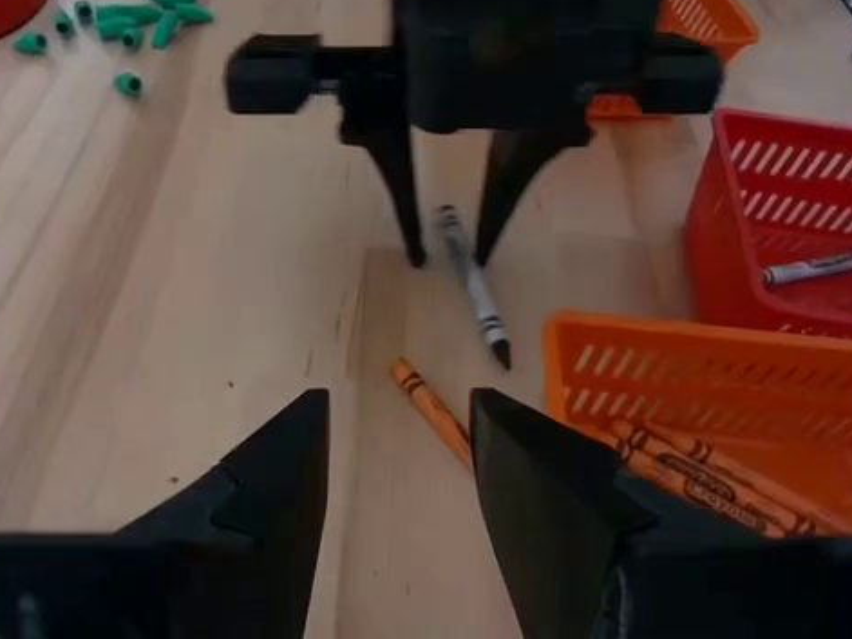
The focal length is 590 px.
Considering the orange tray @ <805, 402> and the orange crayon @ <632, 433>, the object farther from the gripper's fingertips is the orange tray.
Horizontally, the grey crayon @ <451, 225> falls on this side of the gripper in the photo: right
